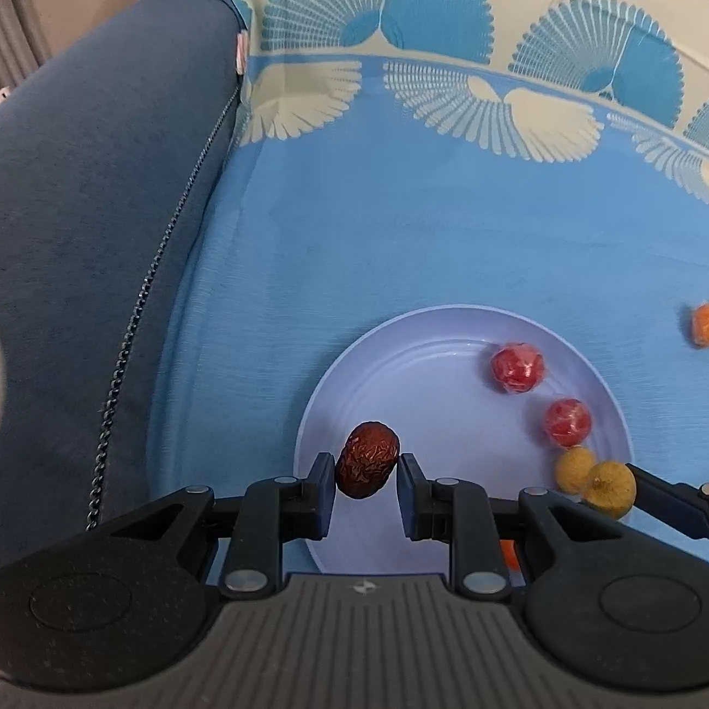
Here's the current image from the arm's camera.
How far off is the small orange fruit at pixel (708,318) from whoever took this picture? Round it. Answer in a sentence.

The distance from the camera to the small orange fruit at pixel (708,318) is 25 centimetres.

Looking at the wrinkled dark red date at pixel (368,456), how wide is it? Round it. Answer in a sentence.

The width across the wrinkled dark red date at pixel (368,456) works out to 2 centimetres.

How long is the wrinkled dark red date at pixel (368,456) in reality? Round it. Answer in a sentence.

The actual length of the wrinkled dark red date at pixel (368,456) is close to 3 centimetres.

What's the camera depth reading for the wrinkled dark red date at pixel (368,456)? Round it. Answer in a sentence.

In this image, the depth of the wrinkled dark red date at pixel (368,456) is roughly 14 centimetres.

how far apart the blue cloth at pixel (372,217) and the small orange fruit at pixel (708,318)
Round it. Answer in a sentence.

The estimated distance from the small orange fruit at pixel (708,318) to the blue cloth at pixel (372,217) is 30 centimetres.

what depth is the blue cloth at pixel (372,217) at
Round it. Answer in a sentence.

The blue cloth at pixel (372,217) is at a depth of 31 centimetres.

